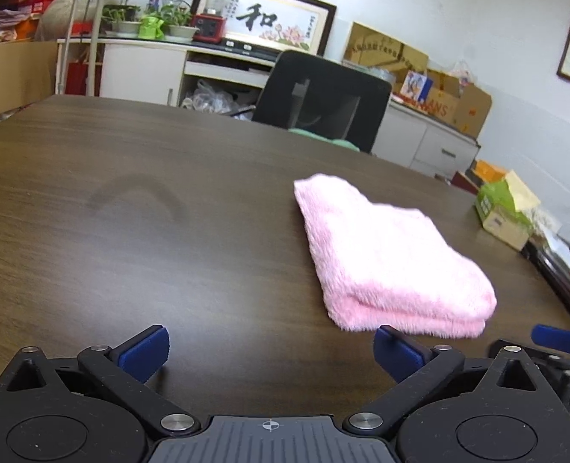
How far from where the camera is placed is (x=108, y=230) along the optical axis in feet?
0.672

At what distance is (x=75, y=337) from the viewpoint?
0.132 meters

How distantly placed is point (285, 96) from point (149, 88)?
2.242 feet

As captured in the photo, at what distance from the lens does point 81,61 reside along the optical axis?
1212 millimetres

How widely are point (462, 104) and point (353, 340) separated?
1.850 metres

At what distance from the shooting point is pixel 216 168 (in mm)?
334

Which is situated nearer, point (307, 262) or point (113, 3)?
point (307, 262)

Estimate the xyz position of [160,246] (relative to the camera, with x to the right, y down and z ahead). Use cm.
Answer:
(-8.6, 0.9, 20.9)

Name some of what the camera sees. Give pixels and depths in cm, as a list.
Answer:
- pink towel [385,258]: 21.7 cm
- black office chair [321,100]: 106.0 cm
- tissue box [505,215]: 44.9 cm
- dark wooden table [137,228]: 21.7 cm

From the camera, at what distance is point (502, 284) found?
1.084 ft

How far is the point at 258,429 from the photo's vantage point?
0.177 ft

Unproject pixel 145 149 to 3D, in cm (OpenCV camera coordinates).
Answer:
(-15.6, -9.4, 32.6)

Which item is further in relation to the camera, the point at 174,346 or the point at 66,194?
the point at 66,194

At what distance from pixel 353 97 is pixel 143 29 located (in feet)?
3.364

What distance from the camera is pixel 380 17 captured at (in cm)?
166.8

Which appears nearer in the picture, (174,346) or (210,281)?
(174,346)

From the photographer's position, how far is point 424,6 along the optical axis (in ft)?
5.231

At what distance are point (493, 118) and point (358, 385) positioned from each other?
1.956 m
